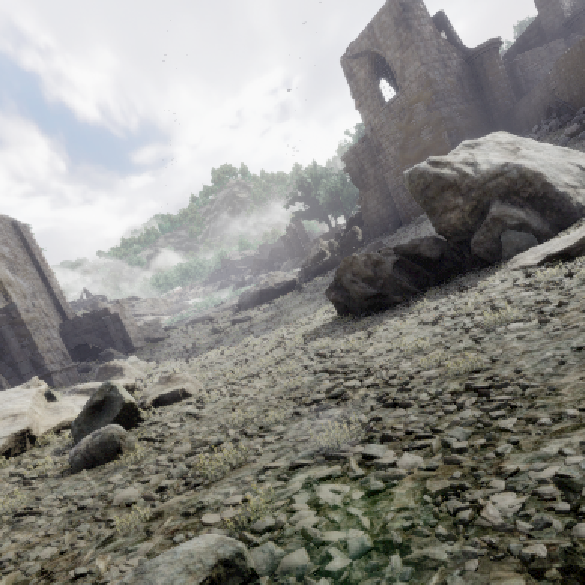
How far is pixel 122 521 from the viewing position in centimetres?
371

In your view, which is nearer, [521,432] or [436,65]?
[521,432]

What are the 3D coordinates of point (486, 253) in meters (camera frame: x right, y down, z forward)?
(5.18, -0.95, 12.84)

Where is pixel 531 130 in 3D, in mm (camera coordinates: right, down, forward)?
(13284, -8701, 27648)

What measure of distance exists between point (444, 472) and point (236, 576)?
1517 mm

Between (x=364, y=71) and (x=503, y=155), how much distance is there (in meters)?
20.4

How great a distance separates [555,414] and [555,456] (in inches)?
25.5

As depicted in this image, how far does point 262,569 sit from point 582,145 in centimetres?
2073

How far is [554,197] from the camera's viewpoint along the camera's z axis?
12955 mm

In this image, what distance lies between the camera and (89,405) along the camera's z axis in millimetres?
7661

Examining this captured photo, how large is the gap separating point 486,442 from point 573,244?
7514 millimetres

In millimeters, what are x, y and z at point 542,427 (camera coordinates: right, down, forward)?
(1641, 892, 2979)

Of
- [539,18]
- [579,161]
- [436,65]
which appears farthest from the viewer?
[539,18]

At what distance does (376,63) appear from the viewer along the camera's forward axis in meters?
35.1

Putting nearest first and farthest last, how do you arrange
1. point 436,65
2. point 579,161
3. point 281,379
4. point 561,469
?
point 561,469 → point 281,379 → point 579,161 → point 436,65

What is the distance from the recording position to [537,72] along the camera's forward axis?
99.8ft

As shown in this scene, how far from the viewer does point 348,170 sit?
38596 millimetres

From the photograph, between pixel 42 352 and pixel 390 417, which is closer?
pixel 390 417

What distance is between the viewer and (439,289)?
12.3 m

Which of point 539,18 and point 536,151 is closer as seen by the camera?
point 536,151

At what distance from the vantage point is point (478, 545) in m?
1.98

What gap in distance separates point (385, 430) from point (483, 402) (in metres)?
0.86

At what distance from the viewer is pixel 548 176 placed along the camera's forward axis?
13074 mm
